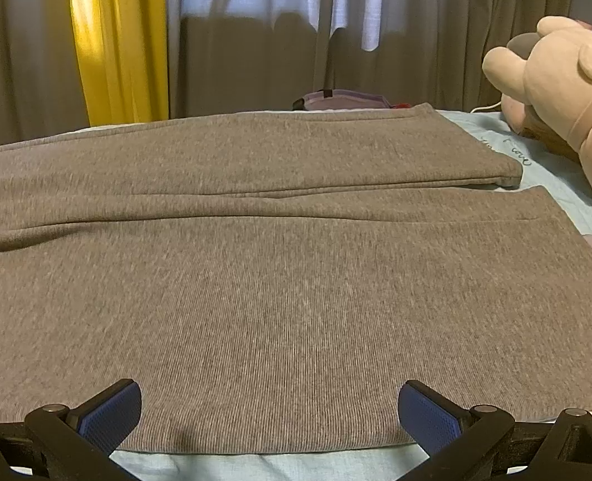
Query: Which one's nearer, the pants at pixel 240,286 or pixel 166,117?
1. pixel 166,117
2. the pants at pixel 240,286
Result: 2. the pants at pixel 240,286
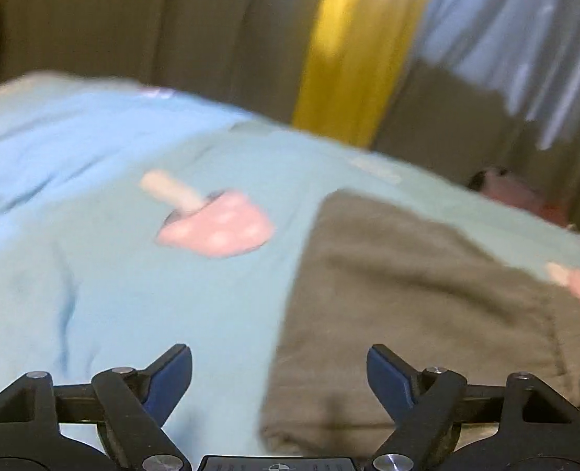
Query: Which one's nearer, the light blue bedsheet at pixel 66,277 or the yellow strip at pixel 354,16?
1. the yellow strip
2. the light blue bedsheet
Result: 2. the light blue bedsheet
